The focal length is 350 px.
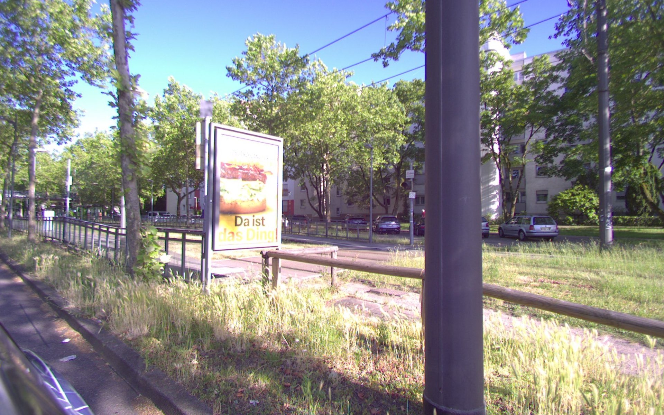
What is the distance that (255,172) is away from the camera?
588 centimetres

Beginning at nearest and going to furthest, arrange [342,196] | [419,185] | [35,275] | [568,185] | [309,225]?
[35,275] → [309,225] → [568,185] → [419,185] → [342,196]

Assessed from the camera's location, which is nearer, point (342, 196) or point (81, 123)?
point (81, 123)

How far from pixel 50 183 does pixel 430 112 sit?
77.9m

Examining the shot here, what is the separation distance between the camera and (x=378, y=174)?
130 feet

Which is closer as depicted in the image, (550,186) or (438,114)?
(438,114)

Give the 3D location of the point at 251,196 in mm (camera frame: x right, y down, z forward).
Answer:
(-1279, -164, 5849)

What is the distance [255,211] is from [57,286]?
4.12 meters

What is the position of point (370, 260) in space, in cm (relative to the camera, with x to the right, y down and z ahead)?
(133, 162, 1058)

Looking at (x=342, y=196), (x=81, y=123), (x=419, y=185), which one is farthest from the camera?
(x=342, y=196)

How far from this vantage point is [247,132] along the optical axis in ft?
19.0

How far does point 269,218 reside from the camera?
6.07 meters

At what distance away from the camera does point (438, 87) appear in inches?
81.6

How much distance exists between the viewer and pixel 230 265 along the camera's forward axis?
9.44 meters

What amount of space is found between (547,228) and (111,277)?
2027 centimetres

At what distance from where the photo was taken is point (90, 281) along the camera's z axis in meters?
6.46

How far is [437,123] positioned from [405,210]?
4433 cm

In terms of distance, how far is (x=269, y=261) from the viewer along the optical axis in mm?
10115

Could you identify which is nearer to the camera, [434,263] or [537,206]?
[434,263]

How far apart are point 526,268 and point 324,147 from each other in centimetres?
2547

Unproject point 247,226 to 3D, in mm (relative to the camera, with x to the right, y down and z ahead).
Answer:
(-1326, 330, 5730)

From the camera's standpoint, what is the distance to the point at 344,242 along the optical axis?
54.8 feet

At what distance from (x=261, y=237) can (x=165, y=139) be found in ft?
87.1
